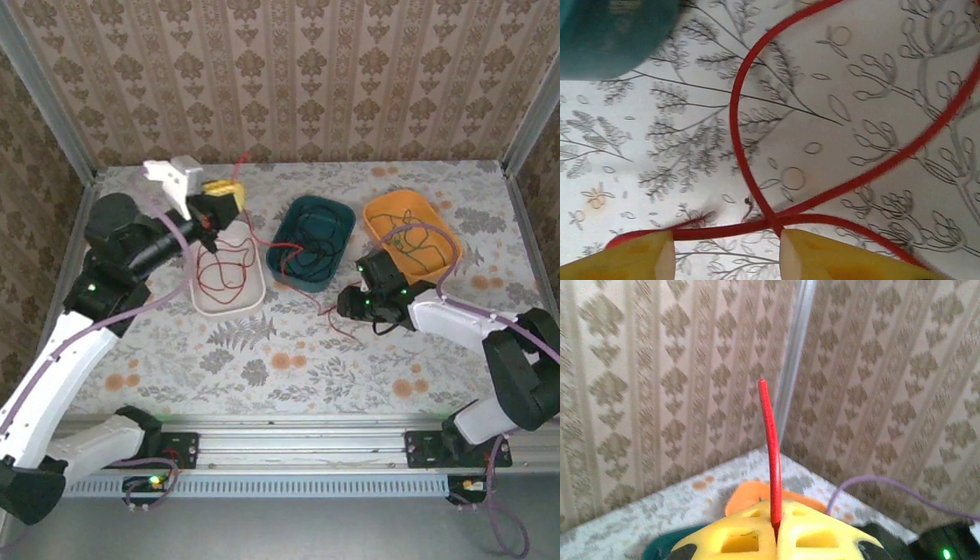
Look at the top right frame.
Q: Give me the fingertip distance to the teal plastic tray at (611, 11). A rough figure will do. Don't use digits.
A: Eight centimetres.
